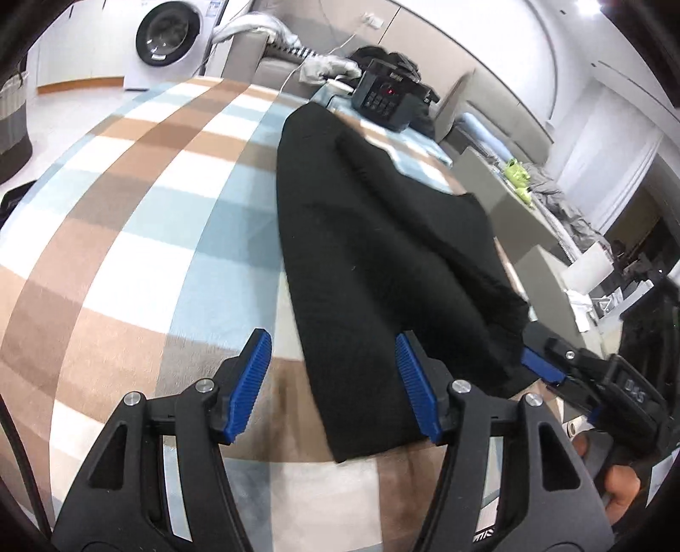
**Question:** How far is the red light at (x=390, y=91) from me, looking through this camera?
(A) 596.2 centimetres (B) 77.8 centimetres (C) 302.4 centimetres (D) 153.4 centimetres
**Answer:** (B) 77.8 centimetres

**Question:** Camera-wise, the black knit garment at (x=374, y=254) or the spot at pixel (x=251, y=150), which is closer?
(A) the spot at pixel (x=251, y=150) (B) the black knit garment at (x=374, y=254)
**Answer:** (B) the black knit garment at (x=374, y=254)

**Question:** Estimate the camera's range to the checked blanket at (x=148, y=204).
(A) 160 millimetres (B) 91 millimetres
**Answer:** (A) 160 millimetres

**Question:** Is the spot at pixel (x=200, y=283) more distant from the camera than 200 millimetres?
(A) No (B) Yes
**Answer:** (A) No

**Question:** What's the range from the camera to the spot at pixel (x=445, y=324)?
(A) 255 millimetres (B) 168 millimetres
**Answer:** (B) 168 millimetres

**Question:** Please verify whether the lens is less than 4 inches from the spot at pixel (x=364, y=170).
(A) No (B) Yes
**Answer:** (A) No

